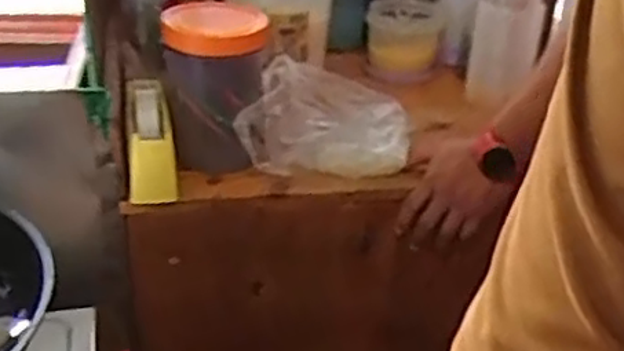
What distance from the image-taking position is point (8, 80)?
1518 millimetres

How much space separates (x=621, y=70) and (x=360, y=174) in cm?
71.9

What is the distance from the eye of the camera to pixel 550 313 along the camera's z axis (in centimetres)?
33.2

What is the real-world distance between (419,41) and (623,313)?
107.2cm

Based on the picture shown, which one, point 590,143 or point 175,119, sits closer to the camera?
point 590,143

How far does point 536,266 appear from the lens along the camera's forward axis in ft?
1.10

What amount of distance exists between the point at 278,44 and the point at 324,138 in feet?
0.77

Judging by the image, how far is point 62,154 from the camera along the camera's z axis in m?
0.82

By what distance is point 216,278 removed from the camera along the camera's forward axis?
1.01 meters

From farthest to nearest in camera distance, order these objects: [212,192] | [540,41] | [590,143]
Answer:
[540,41] → [212,192] → [590,143]

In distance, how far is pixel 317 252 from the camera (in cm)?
102.1

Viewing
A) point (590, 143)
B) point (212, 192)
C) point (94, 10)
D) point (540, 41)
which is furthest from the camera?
point (540, 41)

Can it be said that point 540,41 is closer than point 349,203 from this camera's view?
No

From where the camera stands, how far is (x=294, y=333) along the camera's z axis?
1.05 metres

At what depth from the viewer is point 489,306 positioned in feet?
1.19

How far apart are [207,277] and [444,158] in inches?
12.73

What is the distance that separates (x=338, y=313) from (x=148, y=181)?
11.86 inches

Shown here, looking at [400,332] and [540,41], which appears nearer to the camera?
[400,332]

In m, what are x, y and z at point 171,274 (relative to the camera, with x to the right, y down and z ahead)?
(-0.170, 0.120, 0.990)

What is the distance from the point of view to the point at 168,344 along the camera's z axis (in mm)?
1016

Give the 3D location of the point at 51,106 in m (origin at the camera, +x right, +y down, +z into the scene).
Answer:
(-0.251, -0.067, 0.786)

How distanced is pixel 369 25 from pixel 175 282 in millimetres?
565

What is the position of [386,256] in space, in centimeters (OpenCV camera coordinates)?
(9.2, 10.1, 103.3)
